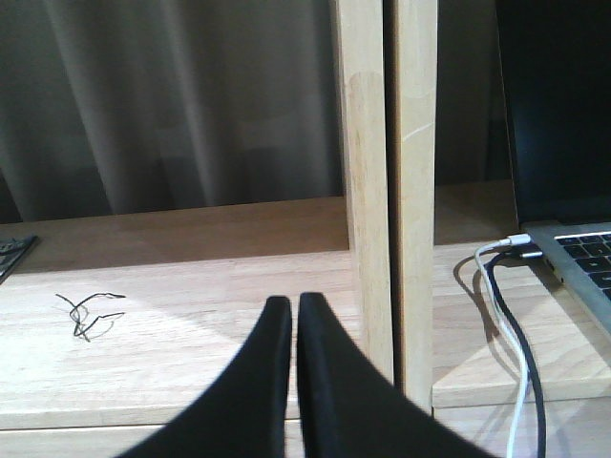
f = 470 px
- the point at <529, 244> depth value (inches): 16
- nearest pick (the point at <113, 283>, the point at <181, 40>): point at <113, 283>
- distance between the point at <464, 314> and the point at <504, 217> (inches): 6
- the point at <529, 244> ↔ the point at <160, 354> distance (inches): 13
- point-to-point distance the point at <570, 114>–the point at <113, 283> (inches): 18
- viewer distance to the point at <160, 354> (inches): 14
